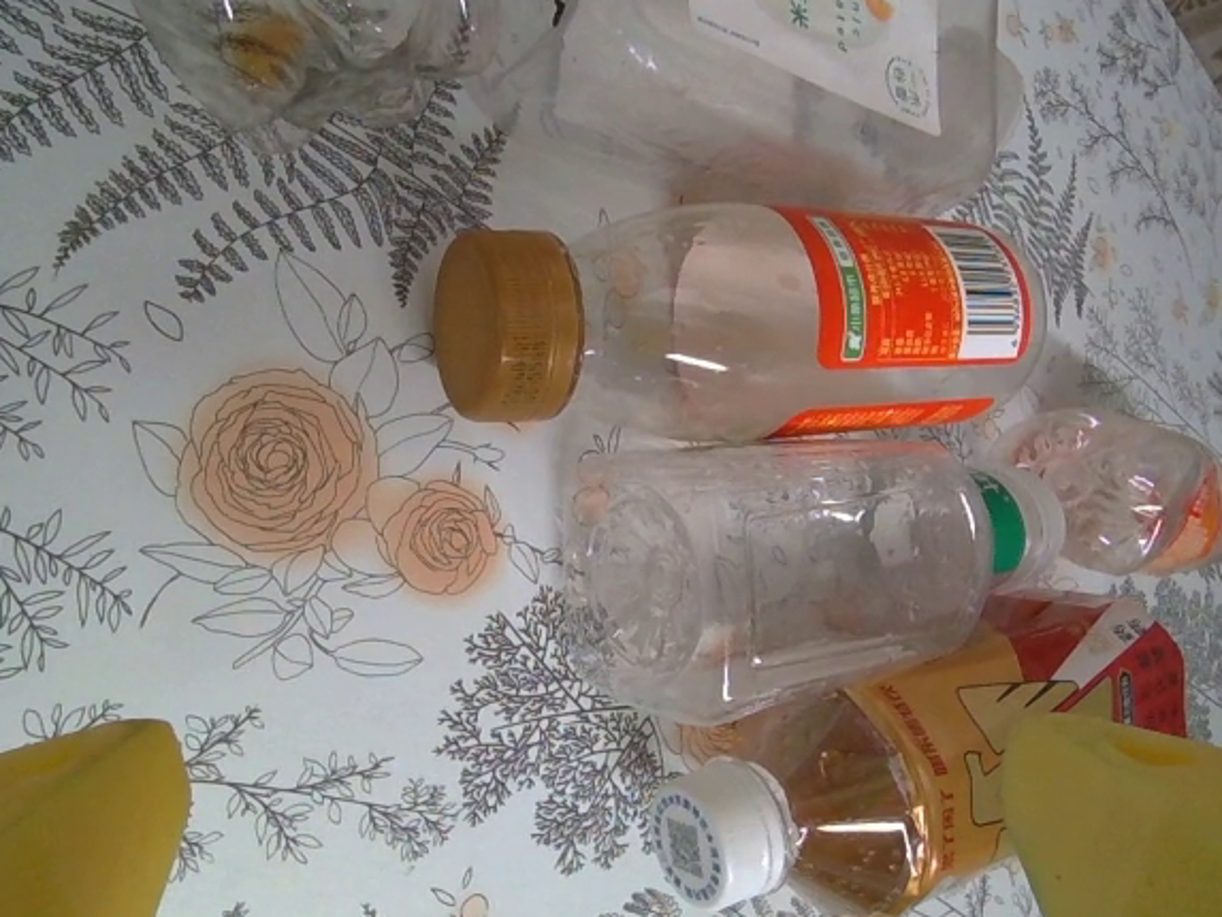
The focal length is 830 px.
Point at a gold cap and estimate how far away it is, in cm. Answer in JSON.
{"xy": [510, 301], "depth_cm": 15.9}
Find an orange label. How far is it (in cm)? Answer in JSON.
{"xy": [911, 291], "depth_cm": 19.6}
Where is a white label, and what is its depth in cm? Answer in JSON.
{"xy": [837, 11], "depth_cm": 19.7}
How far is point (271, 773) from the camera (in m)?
0.174
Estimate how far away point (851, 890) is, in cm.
19.8
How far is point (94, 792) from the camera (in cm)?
7.8
